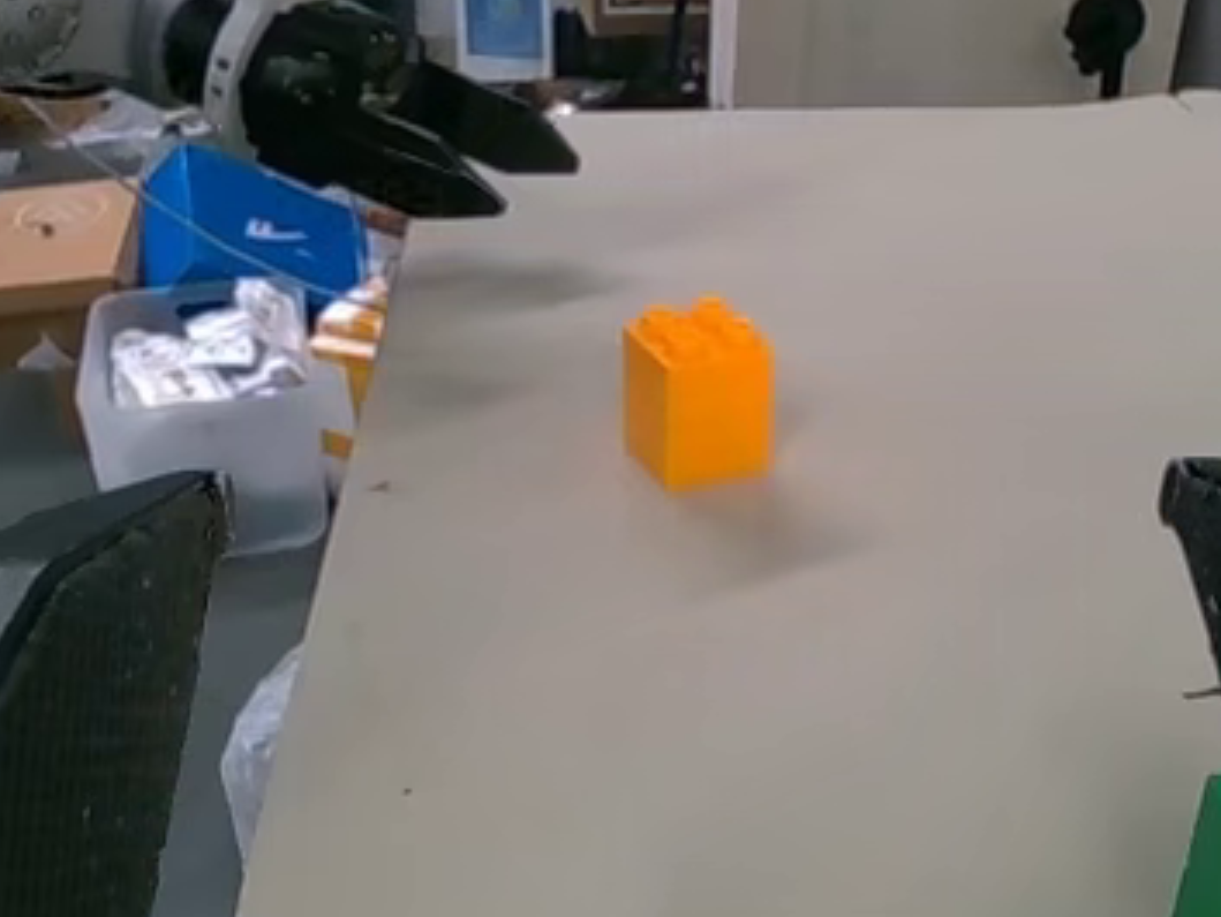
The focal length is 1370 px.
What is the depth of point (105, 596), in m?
0.081
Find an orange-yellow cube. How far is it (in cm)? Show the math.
Position in the image: (700, 365)
Endpoints: (691, 314), (705, 486)
Apparent size = √((705 − 691)² + (486 − 314)²) = 173 px
Actual size ≈ 4.6 cm
Depth = focal length × actual size ÷ apparent size = 1370 × 4.6 ÷ 173 = 36.4 cm
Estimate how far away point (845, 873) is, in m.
0.254
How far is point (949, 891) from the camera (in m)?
0.249
